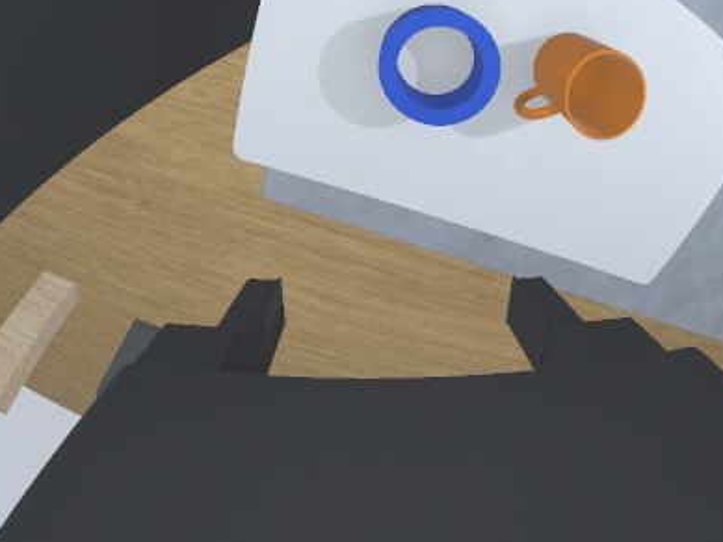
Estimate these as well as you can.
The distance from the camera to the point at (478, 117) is 0.38 m.
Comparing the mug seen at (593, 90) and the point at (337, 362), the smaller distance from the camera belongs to the mug seen at (593, 90).
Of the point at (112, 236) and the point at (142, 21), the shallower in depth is the point at (142, 21).
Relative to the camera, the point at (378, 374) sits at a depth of 2.32 m.
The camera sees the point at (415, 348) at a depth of 2.13 m.
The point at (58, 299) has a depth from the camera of 1.94 m.
